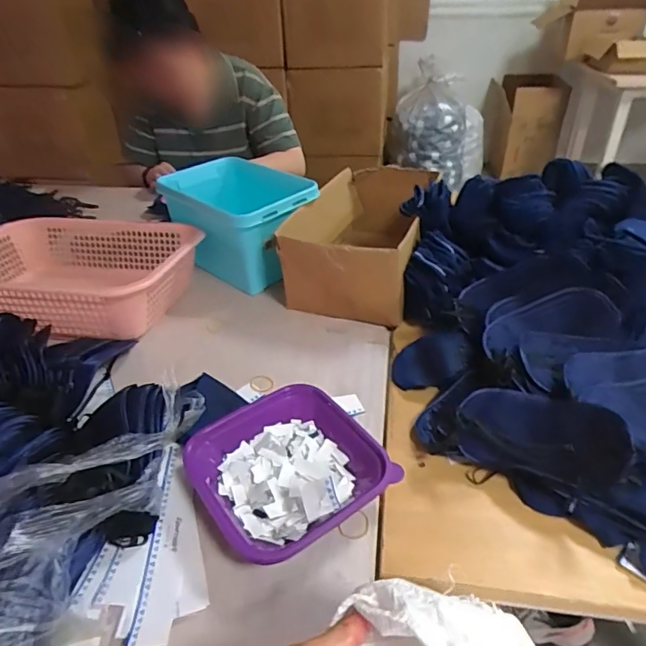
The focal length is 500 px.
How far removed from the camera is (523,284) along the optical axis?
701 mm

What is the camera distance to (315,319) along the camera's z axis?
0.823m

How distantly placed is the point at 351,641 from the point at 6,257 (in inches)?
35.45

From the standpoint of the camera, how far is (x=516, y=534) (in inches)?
20.21

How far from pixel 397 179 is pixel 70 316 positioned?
2.098ft

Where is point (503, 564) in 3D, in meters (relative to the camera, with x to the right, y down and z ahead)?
(0.174, 0.233, 0.486)

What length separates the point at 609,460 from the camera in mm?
500

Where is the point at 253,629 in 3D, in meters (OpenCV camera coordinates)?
(-0.061, 0.270, 0.445)

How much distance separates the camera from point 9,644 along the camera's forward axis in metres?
0.384

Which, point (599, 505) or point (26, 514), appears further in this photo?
point (599, 505)

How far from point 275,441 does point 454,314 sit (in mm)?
310

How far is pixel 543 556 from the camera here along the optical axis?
49.3 centimetres

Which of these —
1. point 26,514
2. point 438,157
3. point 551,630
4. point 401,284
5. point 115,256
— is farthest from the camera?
point 438,157

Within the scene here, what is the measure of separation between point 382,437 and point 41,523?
37.1cm

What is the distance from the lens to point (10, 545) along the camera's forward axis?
1.363 ft

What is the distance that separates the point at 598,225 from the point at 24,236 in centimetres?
101.0

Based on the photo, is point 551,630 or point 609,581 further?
point 551,630

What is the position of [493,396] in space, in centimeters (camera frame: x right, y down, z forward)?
(19.5, 8.4, 57.7)

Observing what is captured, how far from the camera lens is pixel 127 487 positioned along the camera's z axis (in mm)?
485

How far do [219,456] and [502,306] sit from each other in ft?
1.393

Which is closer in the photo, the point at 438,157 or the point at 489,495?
the point at 489,495

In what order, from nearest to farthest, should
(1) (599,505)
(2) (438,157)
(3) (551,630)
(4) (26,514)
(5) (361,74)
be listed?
(4) (26,514), (1) (599,505), (3) (551,630), (5) (361,74), (2) (438,157)

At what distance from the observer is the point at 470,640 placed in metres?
0.325
